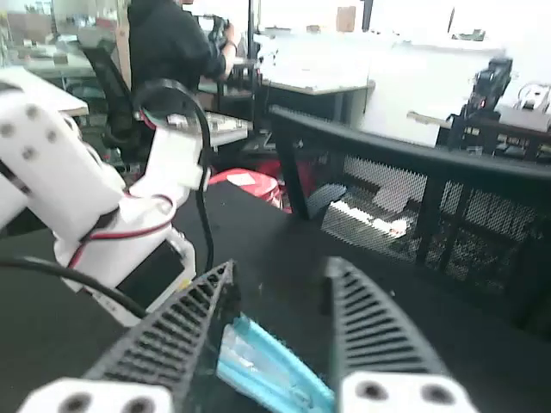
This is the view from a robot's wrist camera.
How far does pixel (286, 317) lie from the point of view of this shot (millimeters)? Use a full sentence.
The distance between the lens and pixel (286, 317) is 448 millimeters.
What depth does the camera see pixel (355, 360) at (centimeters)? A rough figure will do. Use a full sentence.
Seen from the camera, pixel (355, 360) lies at a depth of 8 centimeters.
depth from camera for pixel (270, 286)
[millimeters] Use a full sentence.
The range from the camera to pixel (270, 286) is 494 millimeters.
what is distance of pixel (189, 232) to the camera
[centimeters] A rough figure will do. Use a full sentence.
From the lens, pixel (189, 232) is about 62 centimeters away.
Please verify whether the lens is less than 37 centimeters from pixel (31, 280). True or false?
False
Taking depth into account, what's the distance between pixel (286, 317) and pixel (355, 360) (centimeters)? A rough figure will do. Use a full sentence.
The segment joining pixel (286, 317) and pixel (355, 360) has a length of 38 centimeters.
